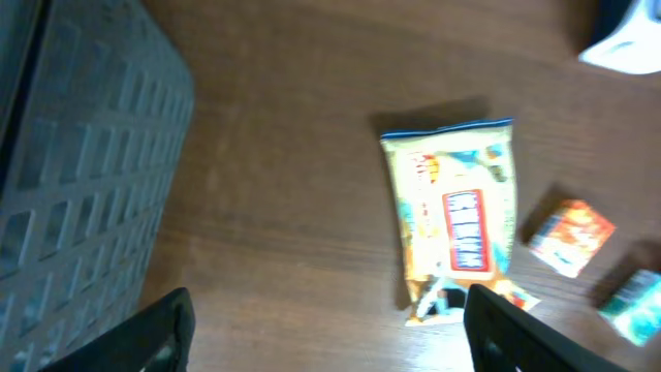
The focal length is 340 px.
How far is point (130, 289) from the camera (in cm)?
30.6
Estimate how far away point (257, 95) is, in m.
0.360
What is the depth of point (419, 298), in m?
0.371
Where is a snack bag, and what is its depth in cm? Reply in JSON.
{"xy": [450, 165], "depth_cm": 34.7}
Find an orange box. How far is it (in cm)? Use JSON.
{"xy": [574, 233], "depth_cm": 37.3}
